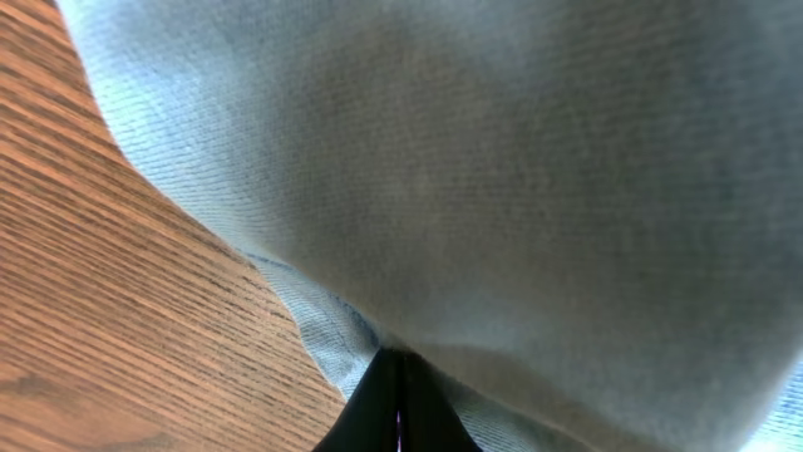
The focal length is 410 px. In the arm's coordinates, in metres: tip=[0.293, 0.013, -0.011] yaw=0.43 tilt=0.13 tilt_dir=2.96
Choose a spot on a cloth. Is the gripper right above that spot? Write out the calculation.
Cloth: pixel (494, 175)
Where the gripper would land: (399, 368)
Error right in the image ≈ 0.018 m
Error up in the image ≈ 0.048 m
Image right, in the arm's axes = (cos(yaw), sin(yaw)) = (cos(0.43), sin(0.43)) = (0.909, 0.417)
Image up, in the arm's axes = (-sin(yaw), cos(yaw)) = (-0.417, 0.909)
Move = error right × image right + error up × image up = 0.018 × (0.909, 0.417) + 0.048 × (-0.417, 0.909) = (-0.004, 0.051) m
New position = tip + move = (0.293, 0.013) + (-0.004, 0.051) = (0.289, 0.064) m
Length of the move = √((-0.004)² + 0.051²) = 0.051 m
Lined up (within 0.02 m)? 0.051 ≥ 0.02, so no
